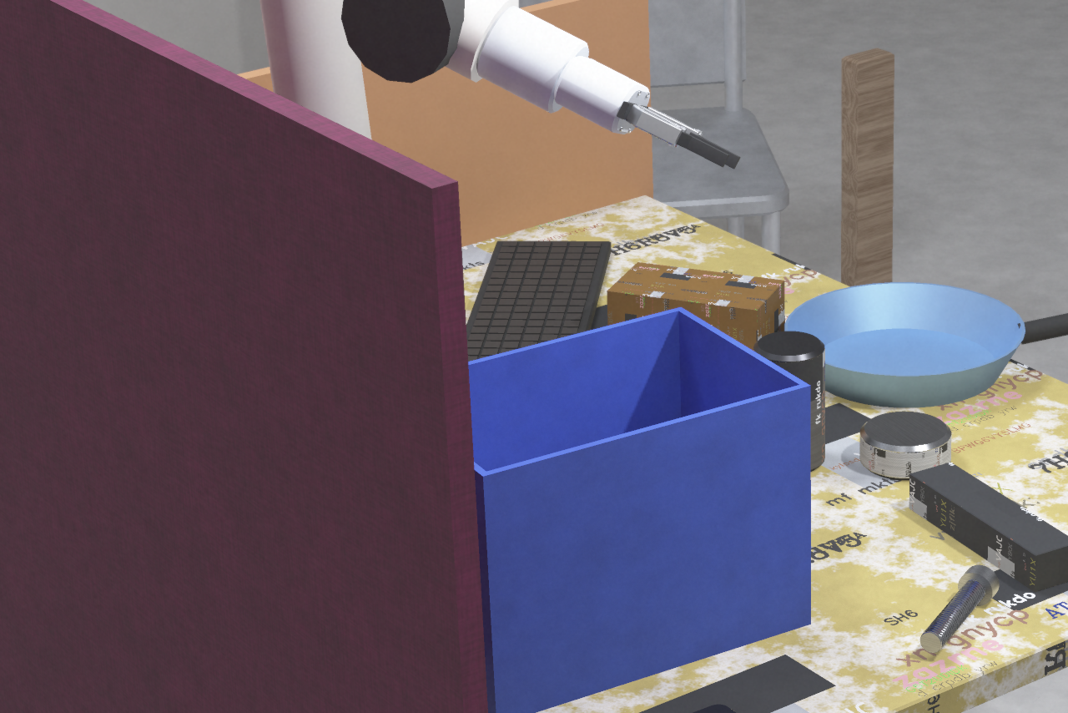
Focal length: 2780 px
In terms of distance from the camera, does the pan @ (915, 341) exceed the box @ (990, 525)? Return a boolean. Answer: True
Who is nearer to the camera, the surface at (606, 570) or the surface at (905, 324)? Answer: The surface at (606, 570).
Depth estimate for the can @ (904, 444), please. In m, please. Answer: 2.57 m.
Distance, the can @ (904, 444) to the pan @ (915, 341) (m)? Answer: 0.31 m.
